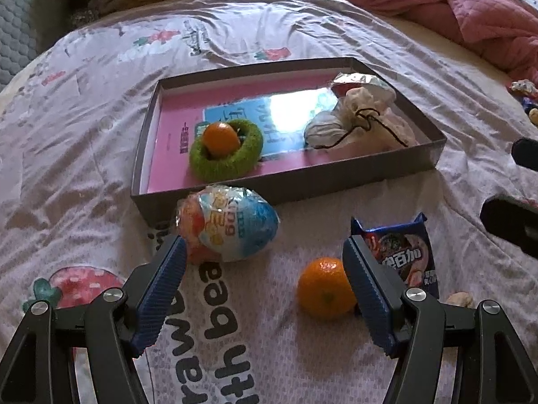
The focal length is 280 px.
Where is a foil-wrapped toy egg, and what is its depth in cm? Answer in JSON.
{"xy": [223, 224], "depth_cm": 16.9}
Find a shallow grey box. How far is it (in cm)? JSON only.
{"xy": [317, 179], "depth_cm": 22.8}
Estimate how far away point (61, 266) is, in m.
0.176
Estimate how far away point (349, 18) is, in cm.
66.7
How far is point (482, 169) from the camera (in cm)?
25.6
